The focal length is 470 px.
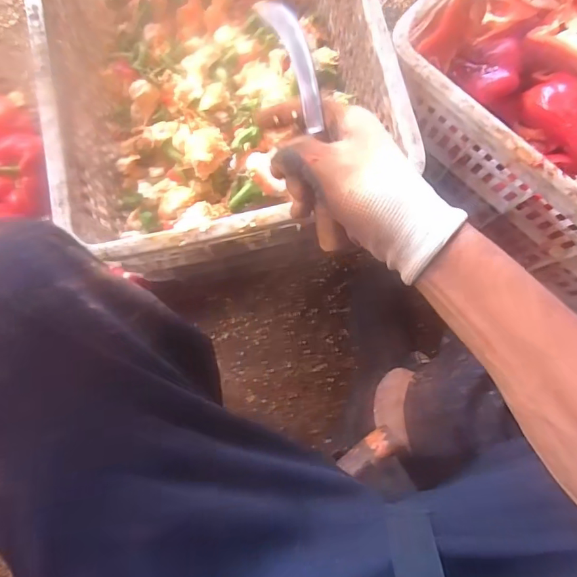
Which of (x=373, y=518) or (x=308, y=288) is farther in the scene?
(x=308, y=288)

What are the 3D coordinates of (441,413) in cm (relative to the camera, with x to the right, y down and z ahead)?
(17.2, 13.9, 53.6)

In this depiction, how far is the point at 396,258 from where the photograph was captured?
0.306m

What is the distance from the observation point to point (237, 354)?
0.703 meters

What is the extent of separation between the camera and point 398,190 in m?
0.285

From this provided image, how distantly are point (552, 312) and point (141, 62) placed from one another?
0.577 metres

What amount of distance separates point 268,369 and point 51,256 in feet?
1.511

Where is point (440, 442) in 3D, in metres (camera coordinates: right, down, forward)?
(0.168, 0.167, 0.526)

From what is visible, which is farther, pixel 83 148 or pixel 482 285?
pixel 83 148

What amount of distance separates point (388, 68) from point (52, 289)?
364mm

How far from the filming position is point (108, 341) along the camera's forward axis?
0.954 ft

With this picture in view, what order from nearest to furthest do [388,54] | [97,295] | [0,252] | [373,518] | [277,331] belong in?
[0,252] → [97,295] → [373,518] → [388,54] → [277,331]

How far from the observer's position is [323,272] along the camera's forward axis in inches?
28.22

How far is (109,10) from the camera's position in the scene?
0.720 m

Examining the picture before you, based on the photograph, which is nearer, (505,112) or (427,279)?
(427,279)

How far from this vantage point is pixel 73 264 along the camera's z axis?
29.2cm

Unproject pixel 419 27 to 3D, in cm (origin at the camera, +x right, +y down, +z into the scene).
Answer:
(13.4, -26.7, 46.0)

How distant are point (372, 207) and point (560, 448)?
0.186 meters

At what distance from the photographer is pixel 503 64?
50.6 centimetres

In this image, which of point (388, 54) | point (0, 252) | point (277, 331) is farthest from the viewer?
point (277, 331)

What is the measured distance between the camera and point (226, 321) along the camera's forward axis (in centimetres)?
71.1

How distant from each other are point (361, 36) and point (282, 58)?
135 mm

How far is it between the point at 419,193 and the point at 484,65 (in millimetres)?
318
